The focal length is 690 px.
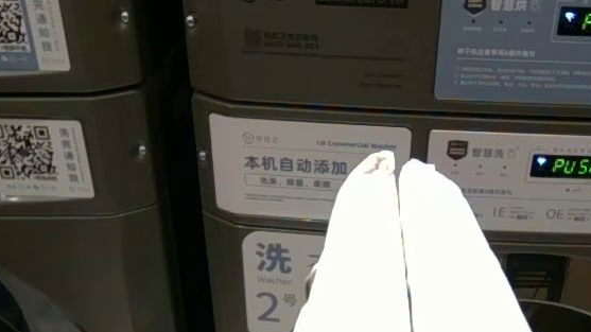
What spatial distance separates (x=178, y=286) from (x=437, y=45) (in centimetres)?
41.0

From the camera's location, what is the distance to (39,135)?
2.246ft

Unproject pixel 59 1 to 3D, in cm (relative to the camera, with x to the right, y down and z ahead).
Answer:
(-20.0, -13.9, 62.2)

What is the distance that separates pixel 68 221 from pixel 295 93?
11.09 inches

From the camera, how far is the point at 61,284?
2.536ft

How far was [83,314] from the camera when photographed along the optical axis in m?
0.793

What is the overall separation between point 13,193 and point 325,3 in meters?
0.370

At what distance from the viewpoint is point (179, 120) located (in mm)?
739

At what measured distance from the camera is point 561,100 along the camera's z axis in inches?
23.64

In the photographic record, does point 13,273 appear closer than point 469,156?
No

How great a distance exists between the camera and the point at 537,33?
1.889 ft

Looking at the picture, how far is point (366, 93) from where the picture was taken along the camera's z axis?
61.9 centimetres

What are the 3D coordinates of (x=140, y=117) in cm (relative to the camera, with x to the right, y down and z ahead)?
(-15.0, -4.6, 69.6)

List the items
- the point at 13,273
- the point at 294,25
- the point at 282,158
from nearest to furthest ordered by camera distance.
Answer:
the point at 294,25 < the point at 282,158 < the point at 13,273

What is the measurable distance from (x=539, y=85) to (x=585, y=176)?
0.341 feet

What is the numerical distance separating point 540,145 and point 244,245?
30.6 centimetres

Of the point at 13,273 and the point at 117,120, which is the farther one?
the point at 13,273

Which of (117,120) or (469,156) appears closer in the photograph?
(469,156)

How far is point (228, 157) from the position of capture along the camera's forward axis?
0.675 metres

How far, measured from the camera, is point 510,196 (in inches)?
25.60

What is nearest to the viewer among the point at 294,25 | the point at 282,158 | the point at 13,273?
the point at 294,25

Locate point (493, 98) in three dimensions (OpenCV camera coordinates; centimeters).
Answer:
(17.3, -5.9, 60.6)

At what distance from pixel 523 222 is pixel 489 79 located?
153 millimetres
